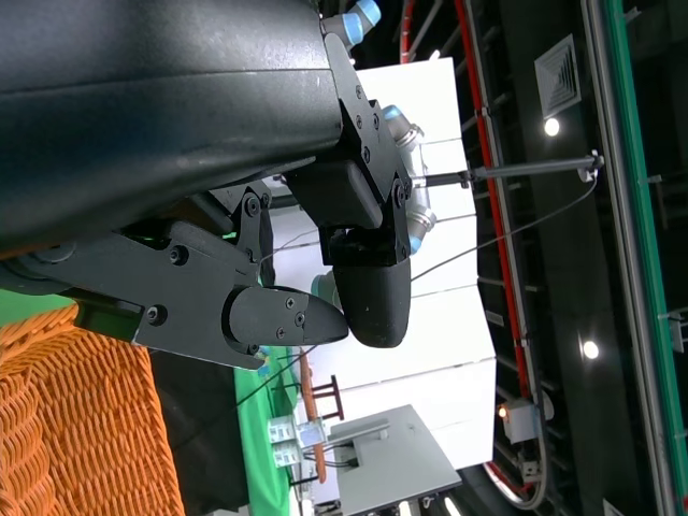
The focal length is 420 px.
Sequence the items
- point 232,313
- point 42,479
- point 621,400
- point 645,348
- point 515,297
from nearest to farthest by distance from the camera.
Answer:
point 232,313
point 42,479
point 645,348
point 621,400
point 515,297

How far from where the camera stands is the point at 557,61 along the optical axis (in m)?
2.708

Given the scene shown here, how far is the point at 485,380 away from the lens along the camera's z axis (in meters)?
2.177

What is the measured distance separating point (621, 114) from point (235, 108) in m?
2.826

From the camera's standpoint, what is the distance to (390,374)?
2.102m

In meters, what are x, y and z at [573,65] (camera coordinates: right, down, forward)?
(1.394, -1.216, 2.607)

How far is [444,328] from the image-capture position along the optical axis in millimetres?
2138

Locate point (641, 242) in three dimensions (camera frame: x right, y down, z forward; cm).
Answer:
(165.4, -9.4, 237.2)

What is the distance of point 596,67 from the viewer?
7.613 feet

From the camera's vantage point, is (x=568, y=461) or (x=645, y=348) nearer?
(x=645, y=348)

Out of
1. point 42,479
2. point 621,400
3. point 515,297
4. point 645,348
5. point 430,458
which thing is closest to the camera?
point 42,479

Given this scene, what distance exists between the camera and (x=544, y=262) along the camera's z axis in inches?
136.68

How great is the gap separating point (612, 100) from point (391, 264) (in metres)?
2.762

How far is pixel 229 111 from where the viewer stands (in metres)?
0.076

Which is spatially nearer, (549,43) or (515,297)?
(549,43)

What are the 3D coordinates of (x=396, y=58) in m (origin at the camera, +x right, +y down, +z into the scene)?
(0.498, -2.211, 4.621)

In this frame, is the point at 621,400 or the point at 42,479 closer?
the point at 42,479

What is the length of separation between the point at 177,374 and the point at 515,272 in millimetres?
3459

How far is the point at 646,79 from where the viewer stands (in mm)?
2407

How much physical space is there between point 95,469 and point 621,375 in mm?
3459

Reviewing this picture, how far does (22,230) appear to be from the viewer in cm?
6.1

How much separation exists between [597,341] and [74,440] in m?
3.510

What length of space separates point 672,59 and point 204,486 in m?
2.911
